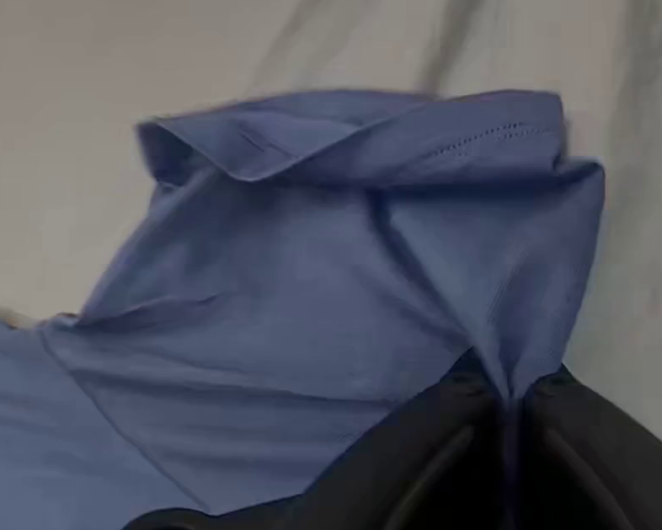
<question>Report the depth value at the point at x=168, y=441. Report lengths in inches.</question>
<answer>About 6.4 inches.</answer>
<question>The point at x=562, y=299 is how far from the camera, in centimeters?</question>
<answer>About 12.5 centimeters.</answer>
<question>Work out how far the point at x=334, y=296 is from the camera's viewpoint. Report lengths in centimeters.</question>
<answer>About 15.1 centimeters.</answer>
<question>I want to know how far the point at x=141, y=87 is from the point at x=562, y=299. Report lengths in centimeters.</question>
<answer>About 20.9 centimeters.</answer>
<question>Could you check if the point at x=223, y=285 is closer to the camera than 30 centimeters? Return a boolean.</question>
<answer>True</answer>
